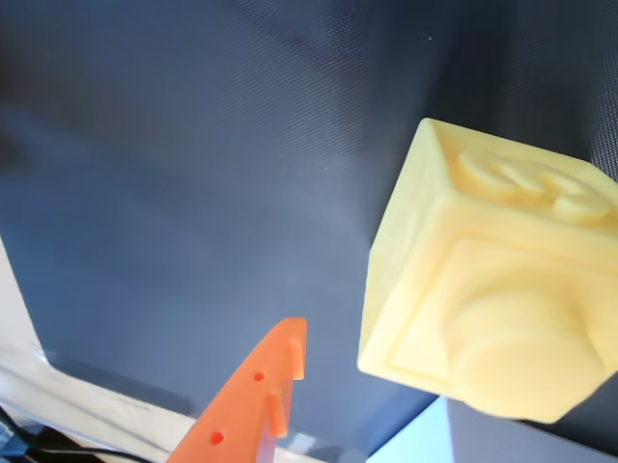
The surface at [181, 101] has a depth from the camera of 5.3 in.
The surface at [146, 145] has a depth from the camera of 5.9 in.
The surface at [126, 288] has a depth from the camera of 8.4 in.
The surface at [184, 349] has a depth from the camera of 9.5 in.
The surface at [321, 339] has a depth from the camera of 8.0 in.
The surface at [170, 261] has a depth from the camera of 7.5 in.
